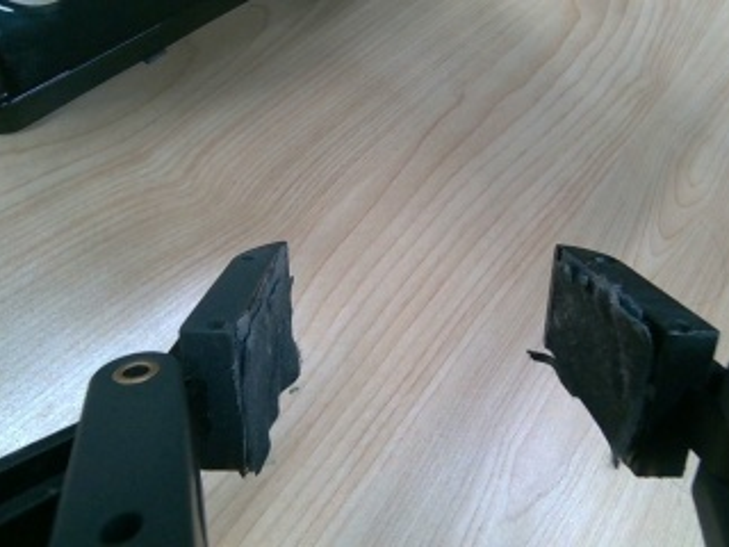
Can you tell how far pixel 397,67 is from the camera? (in mm) around 244 mm
what depth is pixel 511,338 at
(in mm) around 210 mm
Tell me the distance from the camera to pixel 598,502. (in mm) around 196 mm
Going by depth from the camera, is pixel 333,315 the nearer one relative to pixel 413,165? (yes/no) yes
camera distance: pixel 695,429 less than pixel 326,363? (yes/no) yes
